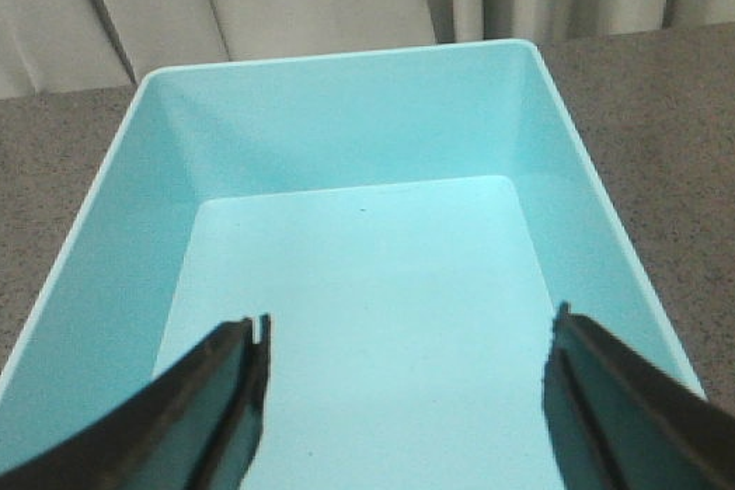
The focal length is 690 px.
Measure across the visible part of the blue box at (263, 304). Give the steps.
Physical size ≈ 23.7 cm
Edge pixels: (34, 306), (658, 303)
Apparent size = sqrt((658 - 34)^2 + (306 - 303)^2) = 624 px
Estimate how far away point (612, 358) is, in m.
0.097
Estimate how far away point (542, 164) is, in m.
0.397
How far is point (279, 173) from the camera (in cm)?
47.0
